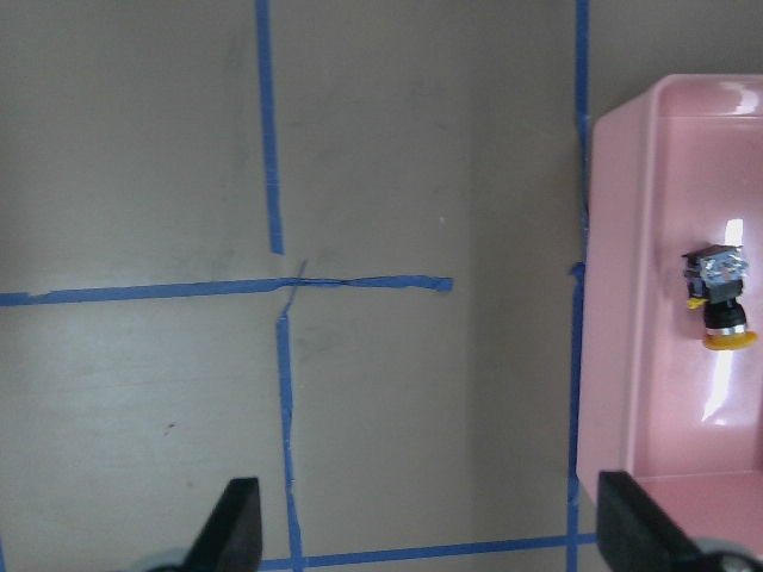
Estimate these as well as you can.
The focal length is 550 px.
> distance camera the yellow cap @ <737, 340>
Use a full sentence.
The camera sees the yellow cap @ <737, 340> at a depth of 42.2 cm.
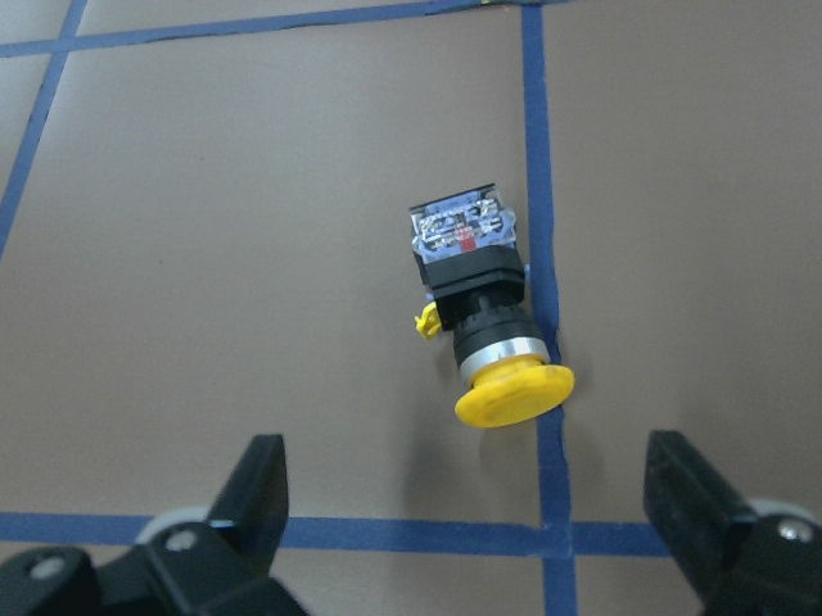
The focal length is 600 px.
> distance camera the yellow cap @ <518, 388>
Use a full sentence.
The camera sees the yellow cap @ <518, 388> at a depth of 17.5 cm.
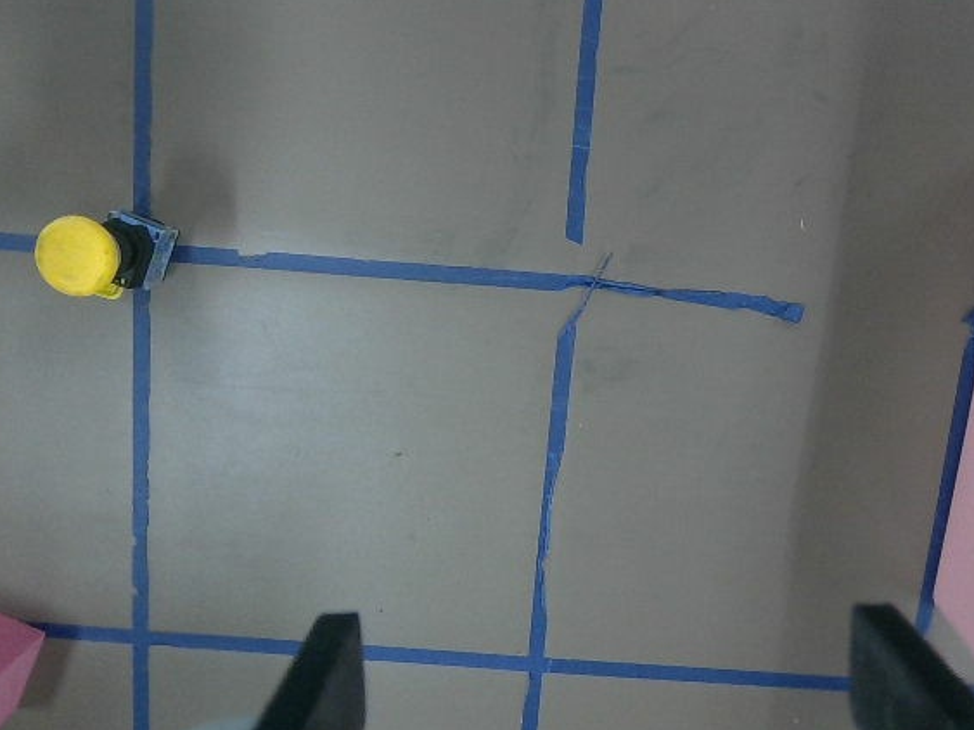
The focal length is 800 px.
> distance camera the yellow cap
Use a full sentence.
The camera sees the yellow cap at a depth of 37.5 cm.
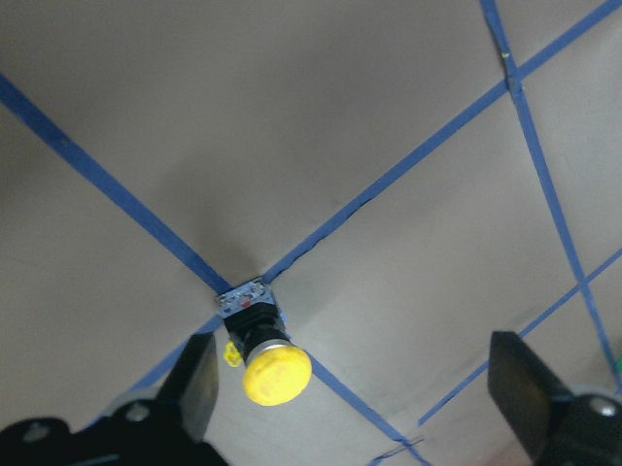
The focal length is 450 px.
> distance camera the yellow cap @ <277, 376>
Use a full sentence.
The camera sees the yellow cap @ <277, 376> at a depth of 23.7 cm.
